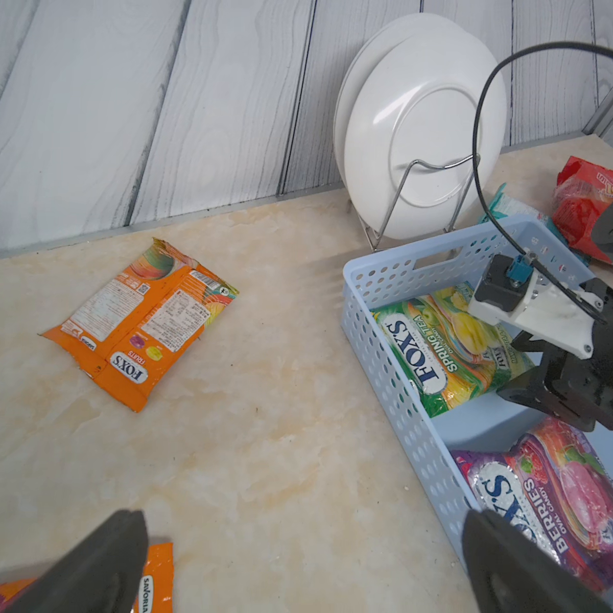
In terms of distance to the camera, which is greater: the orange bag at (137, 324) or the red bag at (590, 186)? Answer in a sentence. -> Between the red bag at (590, 186) and the orange bag at (137, 324), the one that lies farther from the camera is the red bag.
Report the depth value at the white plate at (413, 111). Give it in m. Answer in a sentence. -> Seen from the camera, the white plate at (413, 111) lies at a depth of 0.340 m.
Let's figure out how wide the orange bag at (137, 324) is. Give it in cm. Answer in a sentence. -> The true width of the orange bag at (137, 324) is 15.6 cm.
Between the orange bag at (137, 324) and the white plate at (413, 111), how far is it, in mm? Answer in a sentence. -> As the crow flies, the white plate at (413, 111) to the orange bag at (137, 324) is 345 mm.
